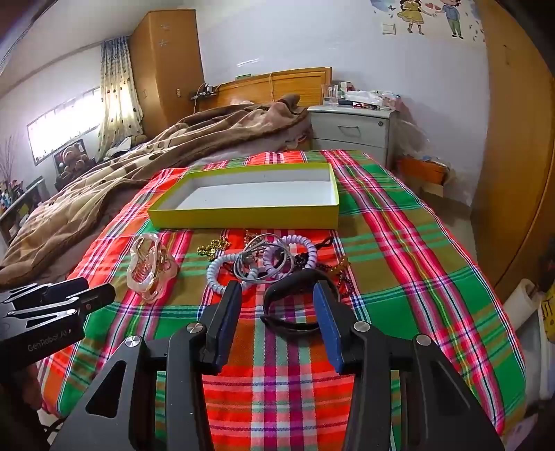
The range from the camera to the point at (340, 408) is 10 centimeters.
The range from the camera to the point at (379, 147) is 83 centimeters.
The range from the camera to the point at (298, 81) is 119 centimeters.
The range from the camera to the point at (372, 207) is 29 centimeters.
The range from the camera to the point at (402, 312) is 15 centimeters.
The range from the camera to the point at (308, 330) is 15 centimeters.
